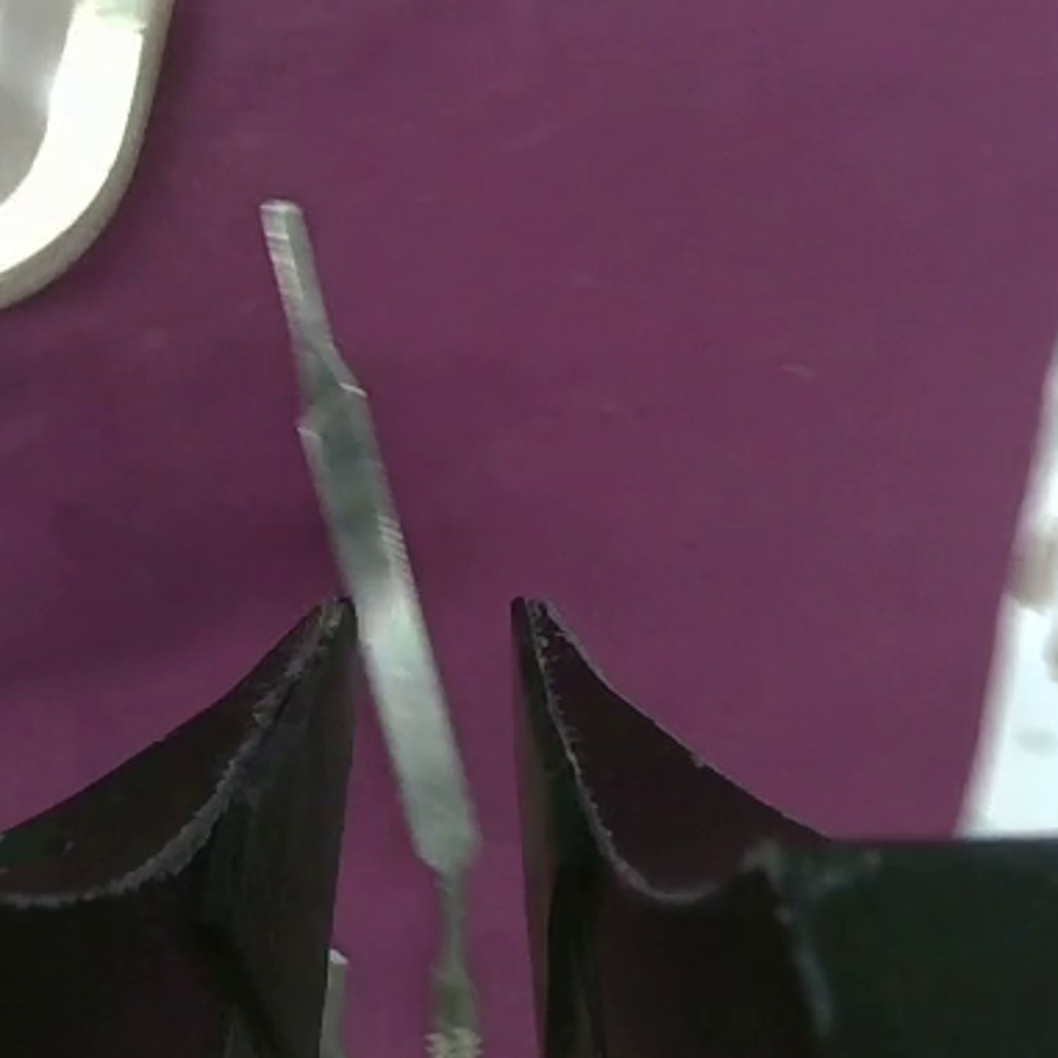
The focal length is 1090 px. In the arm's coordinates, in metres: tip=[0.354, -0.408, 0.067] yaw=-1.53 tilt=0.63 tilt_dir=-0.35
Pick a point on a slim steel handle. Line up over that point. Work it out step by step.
Slim steel handle: at (345, 470)
Going straight down, the gripper lands at: (382, 522)
Offset right in the picture: about -0.007 m
Offset up in the picture: about 0.009 m
Picture right, in the arm's axes = (cos(yaw), sin(yaw)) = (cos(-1.53), sin(-1.53)) = (0.041, -0.999)
Picture up, in the arm's axes = (-sin(yaw), cos(yaw)) = (0.999, 0.041)
Move = offset right * picture right + offset up * picture up = -0.007 * (0.041, -0.999) + 0.009 * (0.999, 0.041) = (0.009, 0.007) m
Target = tip + move = (0.354, -0.408) + (0.009, 0.007) = (0.363, -0.401) m
Length of the move = sqrt(0.009^2 + 0.007^2) = 0.011 m
Lined up to begin with (within 0.02 m)? 0.011 < 0.02, so yes
